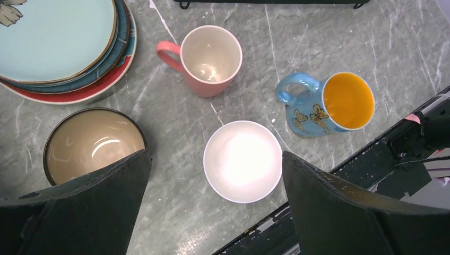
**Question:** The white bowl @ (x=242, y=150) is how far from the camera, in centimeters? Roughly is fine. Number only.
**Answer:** 36

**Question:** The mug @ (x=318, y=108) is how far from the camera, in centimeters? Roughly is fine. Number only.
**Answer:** 32

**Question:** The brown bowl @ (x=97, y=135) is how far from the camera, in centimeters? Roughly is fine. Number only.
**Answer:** 33

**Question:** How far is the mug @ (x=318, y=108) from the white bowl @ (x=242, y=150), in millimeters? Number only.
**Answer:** 127

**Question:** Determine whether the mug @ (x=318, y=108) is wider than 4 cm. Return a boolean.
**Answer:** true

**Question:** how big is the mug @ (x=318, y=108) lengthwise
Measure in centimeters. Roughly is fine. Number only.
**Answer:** 13

